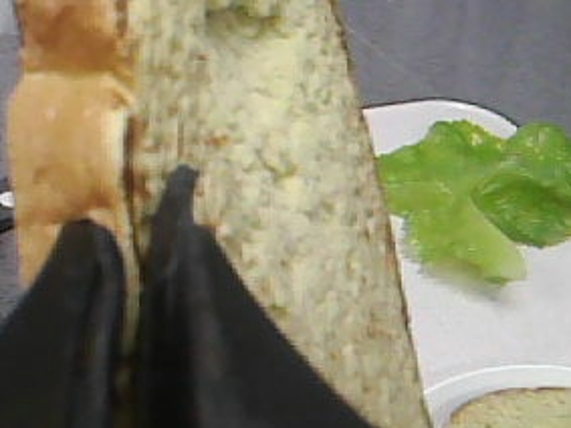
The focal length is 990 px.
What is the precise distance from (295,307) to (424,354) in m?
0.307

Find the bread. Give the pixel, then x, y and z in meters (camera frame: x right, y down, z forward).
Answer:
(204,136), at (-0.012, -0.011, 0.148)

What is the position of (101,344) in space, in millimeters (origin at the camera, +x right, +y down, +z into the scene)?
(-18, 13, 97)

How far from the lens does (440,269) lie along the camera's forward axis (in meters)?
0.520

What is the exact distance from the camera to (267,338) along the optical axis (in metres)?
0.096

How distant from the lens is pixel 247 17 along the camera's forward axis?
0.164 meters

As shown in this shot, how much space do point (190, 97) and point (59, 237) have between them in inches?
1.34

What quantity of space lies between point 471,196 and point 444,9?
0.336 metres

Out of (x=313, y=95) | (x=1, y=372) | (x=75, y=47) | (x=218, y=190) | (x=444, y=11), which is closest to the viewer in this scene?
(x=1, y=372)

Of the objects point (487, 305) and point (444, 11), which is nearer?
point (487, 305)

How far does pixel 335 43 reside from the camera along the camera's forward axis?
0.183 meters

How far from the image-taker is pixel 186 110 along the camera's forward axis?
0.466 ft

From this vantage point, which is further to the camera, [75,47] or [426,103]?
[426,103]

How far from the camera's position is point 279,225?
0.539ft

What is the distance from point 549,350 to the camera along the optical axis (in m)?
0.476

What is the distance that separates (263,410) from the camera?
8.0 centimetres

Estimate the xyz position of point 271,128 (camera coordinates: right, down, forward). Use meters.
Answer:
(-0.002, -0.014, 0.166)

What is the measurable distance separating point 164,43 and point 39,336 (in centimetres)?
5.7
